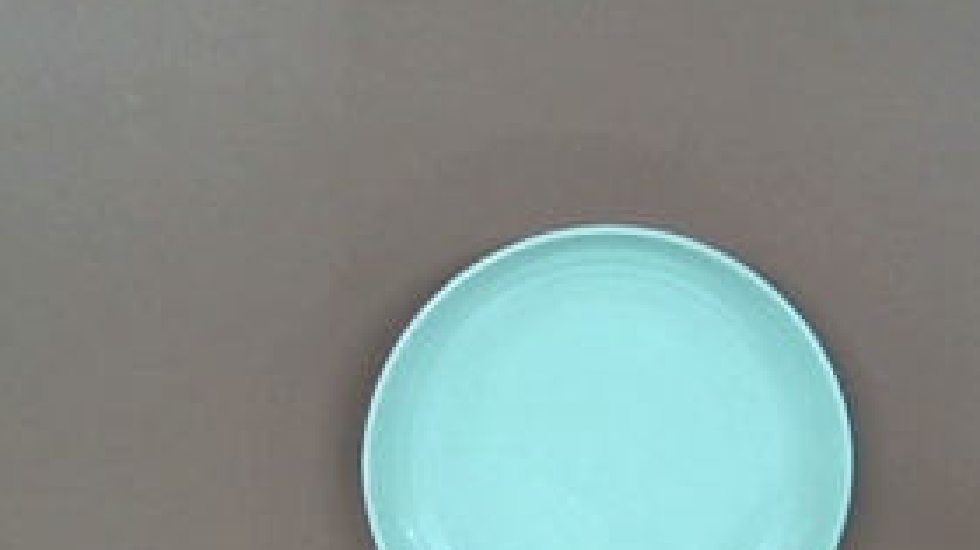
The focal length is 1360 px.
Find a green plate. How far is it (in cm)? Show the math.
Location: (607, 464)
Edge pixels: (362, 464), (852, 464)
Size in pixels = 852 - 362 = 490 px
Actual size ≈ 19.9 cm
Distance from the camera = focal length * actual size / size in pixels = 1360 * 19.9 / 490 = 55.2 cm
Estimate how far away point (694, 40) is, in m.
0.537
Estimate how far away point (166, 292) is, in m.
0.559
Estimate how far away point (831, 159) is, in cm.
54.6
